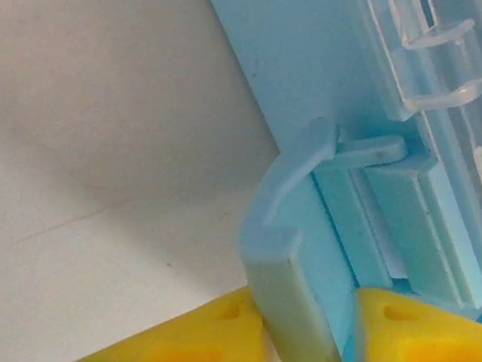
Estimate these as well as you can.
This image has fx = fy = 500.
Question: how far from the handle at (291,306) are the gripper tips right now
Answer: roughly 2.2 centimetres

